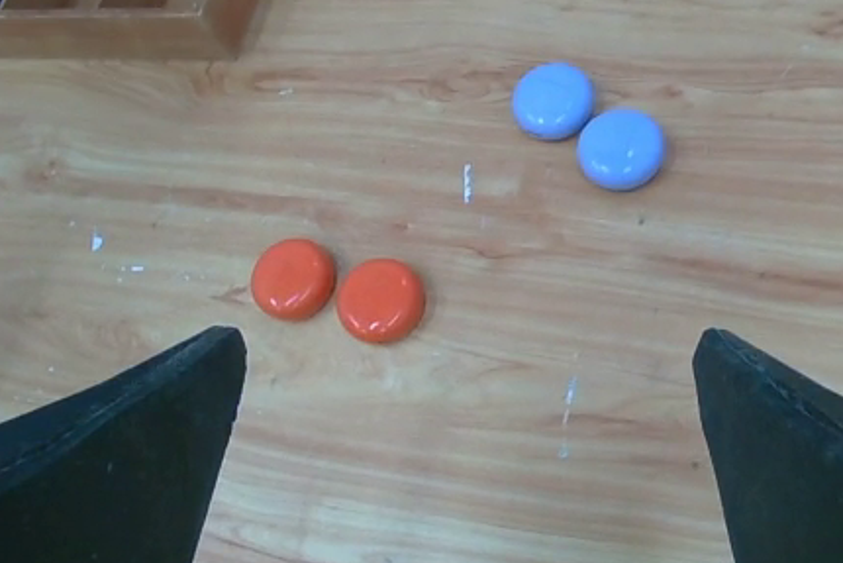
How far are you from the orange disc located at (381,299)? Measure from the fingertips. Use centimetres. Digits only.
27.8
